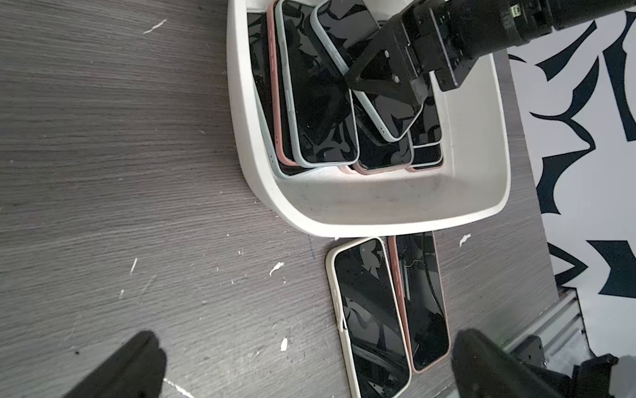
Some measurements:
top phone position in the image = x=349, y=25
the point at x=188, y=384 observed depth (centimeters) = 22.7
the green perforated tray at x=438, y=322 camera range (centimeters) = not found
the point at x=196, y=87 vs the point at x=419, y=348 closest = point at x=196, y=87
